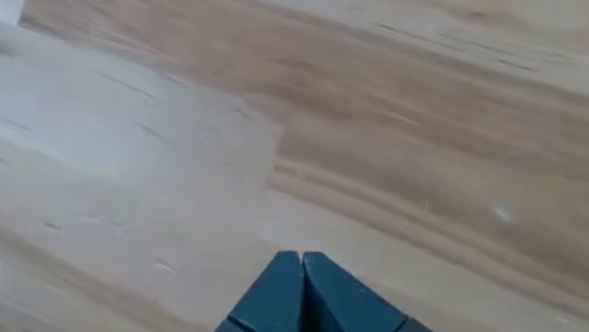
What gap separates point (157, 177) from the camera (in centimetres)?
19.3

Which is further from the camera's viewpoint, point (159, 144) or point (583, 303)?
point (159, 144)

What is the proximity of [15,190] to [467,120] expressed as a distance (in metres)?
0.17

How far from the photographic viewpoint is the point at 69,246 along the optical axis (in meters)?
0.20

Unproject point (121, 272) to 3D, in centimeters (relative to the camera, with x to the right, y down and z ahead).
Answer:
(-6.4, 3.9, 19.2)

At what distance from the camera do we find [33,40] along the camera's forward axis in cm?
20.7

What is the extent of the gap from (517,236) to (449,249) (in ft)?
0.07

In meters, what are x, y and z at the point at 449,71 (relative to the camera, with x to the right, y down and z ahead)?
(0.050, -0.031, 0.180)

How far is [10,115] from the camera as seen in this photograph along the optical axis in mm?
205

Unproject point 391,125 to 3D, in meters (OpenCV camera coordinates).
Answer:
(0.032, -0.013, 0.181)

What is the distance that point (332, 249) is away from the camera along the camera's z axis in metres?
0.18

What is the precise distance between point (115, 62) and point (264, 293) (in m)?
0.15

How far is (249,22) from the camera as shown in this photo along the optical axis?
0.19 metres

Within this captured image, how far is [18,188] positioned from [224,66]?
0.10 m

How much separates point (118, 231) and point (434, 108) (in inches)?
4.71

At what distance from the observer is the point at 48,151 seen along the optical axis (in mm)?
201

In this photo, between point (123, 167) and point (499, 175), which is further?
point (123, 167)

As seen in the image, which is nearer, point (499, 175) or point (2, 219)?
point (499, 175)

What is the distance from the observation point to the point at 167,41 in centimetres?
19.7

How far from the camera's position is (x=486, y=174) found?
175 millimetres

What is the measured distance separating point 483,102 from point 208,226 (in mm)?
101
